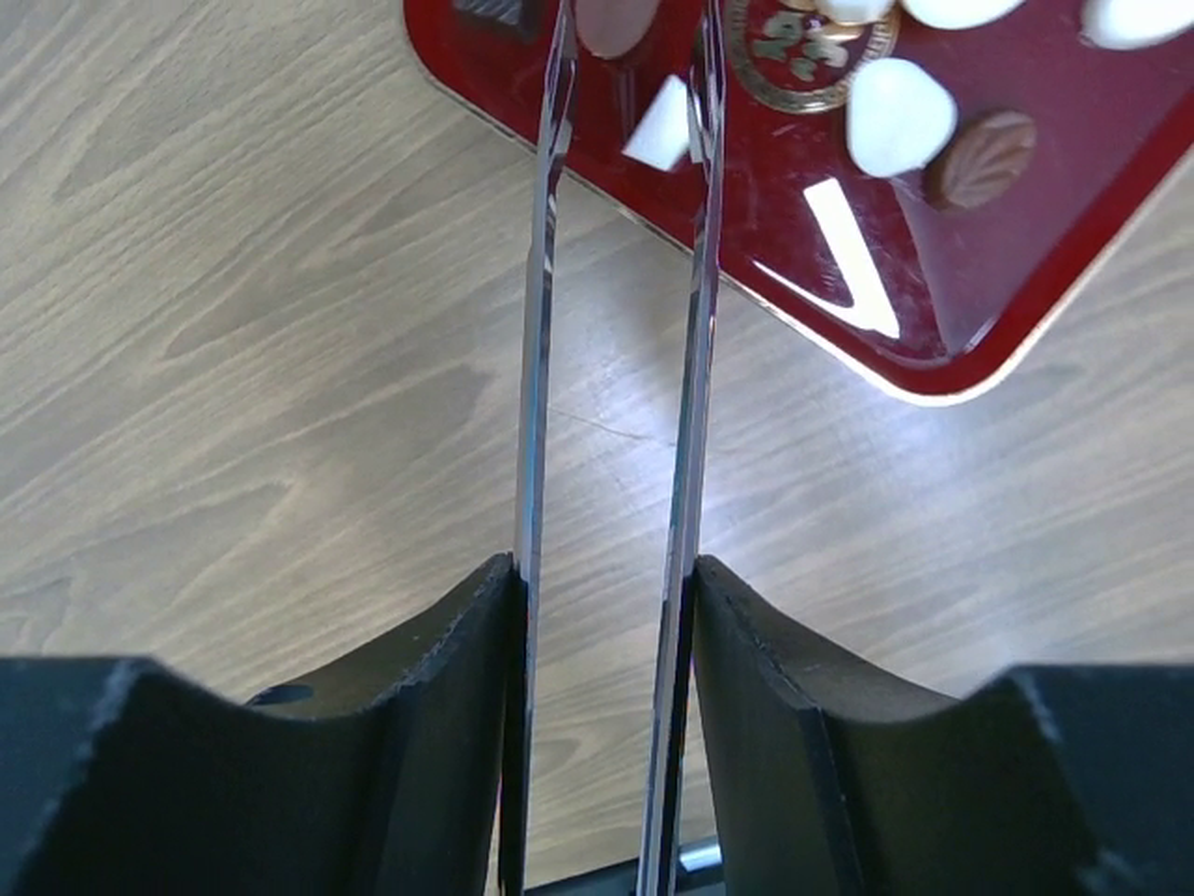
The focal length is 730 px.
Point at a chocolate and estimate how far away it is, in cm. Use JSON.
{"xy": [984, 159], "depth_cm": 24.5}
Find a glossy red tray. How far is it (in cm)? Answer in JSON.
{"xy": [967, 288], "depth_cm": 26.0}
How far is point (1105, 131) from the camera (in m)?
0.23
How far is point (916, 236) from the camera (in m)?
0.26
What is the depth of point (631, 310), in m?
0.29
